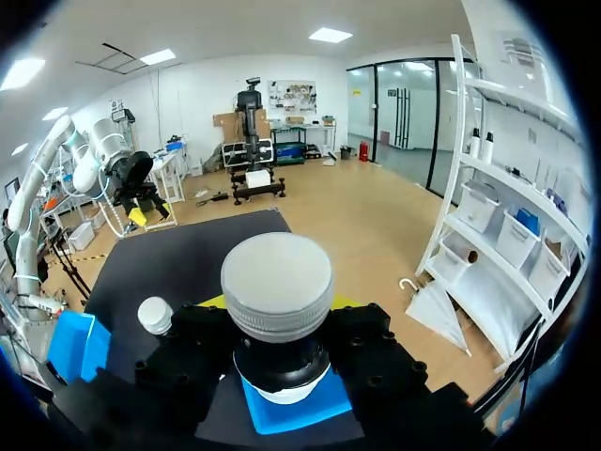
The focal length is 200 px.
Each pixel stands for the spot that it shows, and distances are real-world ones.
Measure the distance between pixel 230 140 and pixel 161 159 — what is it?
190.9 cm

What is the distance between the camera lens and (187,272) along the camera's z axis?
1.547 feet

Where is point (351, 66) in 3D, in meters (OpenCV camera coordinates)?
(1.480, -3.664, 3.511)

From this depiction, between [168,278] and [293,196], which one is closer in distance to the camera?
[168,278]

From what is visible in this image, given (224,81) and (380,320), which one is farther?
(224,81)

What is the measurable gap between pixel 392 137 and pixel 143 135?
5.093 m

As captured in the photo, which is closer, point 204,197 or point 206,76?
point 204,197

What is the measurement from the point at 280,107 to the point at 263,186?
7.930ft

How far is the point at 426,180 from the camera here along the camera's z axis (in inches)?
108.58

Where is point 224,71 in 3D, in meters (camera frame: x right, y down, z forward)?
(-1.315, -3.019, 3.061)

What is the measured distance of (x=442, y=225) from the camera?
1083 millimetres

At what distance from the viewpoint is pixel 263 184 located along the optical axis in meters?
2.498

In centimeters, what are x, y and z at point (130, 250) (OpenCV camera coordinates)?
(-56.0, 10.8, 53.3)

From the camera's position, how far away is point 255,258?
0.074 metres

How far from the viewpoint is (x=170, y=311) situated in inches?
6.57

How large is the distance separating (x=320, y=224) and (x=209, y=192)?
1.800 metres

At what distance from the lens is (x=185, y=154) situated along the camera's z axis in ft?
11.516

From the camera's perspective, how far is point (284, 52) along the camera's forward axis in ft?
10.250

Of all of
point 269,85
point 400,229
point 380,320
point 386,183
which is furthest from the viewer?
point 269,85

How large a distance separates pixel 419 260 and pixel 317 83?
13.720 ft

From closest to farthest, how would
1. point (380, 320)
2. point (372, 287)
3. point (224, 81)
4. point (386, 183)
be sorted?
point (380, 320) → point (372, 287) → point (386, 183) → point (224, 81)

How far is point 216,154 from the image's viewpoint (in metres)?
3.682

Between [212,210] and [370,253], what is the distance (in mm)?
1867
